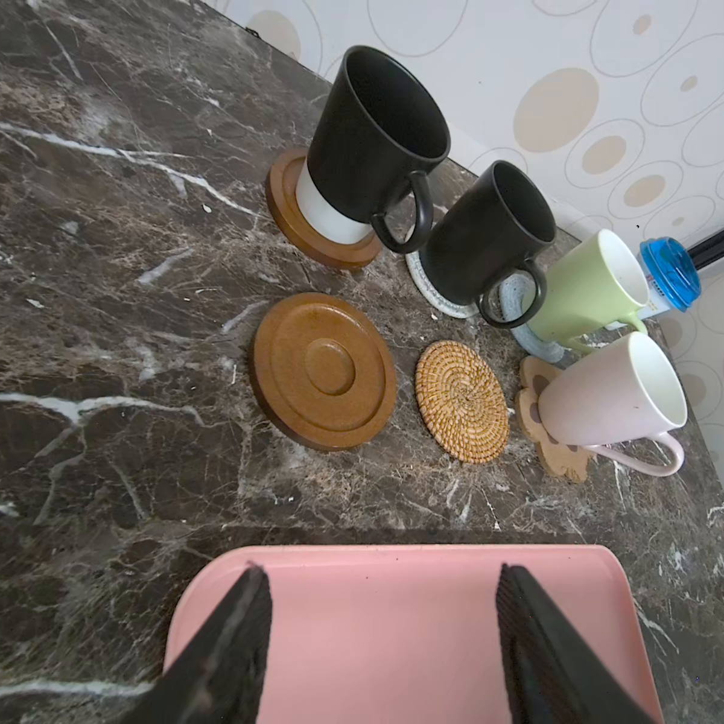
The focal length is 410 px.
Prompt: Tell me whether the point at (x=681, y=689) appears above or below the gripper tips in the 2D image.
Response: Below.

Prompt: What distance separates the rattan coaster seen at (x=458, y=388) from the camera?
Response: 35.8 cm.

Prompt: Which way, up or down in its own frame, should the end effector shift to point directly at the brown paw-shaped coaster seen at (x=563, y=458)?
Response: Down.

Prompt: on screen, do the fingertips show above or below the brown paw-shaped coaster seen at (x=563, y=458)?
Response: Below.

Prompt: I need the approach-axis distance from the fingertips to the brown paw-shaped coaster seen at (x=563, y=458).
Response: 25.6 cm.

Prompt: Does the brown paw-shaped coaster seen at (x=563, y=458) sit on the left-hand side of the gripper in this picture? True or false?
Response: False.

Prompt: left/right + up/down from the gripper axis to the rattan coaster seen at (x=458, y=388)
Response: Right: 7.0 cm; down: 9.2 cm.

